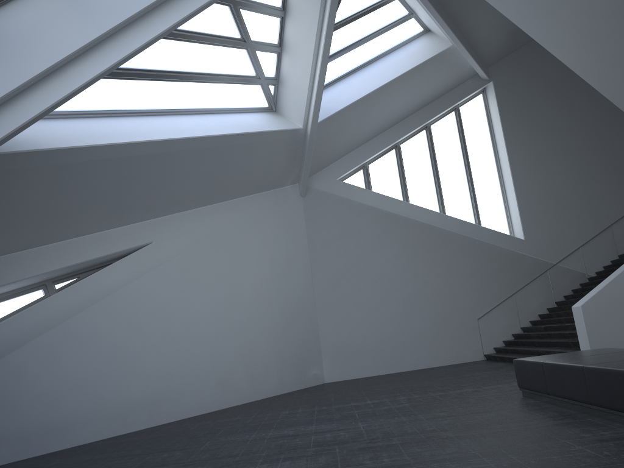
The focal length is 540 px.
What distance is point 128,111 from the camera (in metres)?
10.8

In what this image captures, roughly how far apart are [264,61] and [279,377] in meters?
8.05

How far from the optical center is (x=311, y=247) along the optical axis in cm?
1634

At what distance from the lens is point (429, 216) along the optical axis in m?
17.6

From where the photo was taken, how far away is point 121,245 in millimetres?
10741

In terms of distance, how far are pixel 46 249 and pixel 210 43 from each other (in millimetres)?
5474

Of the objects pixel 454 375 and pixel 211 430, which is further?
pixel 454 375

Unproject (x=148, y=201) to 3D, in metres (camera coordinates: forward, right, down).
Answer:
(11.21, -3.38, -0.68)

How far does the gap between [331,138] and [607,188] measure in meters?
10.8

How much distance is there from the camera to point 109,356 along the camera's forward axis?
9.80 metres

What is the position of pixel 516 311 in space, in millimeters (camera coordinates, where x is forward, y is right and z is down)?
(17641, 6674, 2536)

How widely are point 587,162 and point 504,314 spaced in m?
6.85

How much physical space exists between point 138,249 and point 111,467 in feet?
17.9

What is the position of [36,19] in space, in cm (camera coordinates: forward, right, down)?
(756, -386, -301)

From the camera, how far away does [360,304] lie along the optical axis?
53.6ft

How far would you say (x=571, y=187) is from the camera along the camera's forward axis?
19311 millimetres

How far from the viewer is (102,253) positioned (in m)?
10.3

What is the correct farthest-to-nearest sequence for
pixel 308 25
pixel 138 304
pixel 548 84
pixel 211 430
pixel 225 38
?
pixel 548 84 > pixel 308 25 > pixel 225 38 > pixel 138 304 > pixel 211 430

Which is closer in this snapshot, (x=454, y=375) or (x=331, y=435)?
(x=331, y=435)

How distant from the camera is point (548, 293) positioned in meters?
18.1

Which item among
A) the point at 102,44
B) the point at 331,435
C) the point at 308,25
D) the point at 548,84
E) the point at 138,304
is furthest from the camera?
the point at 548,84

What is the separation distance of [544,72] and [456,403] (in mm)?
15934
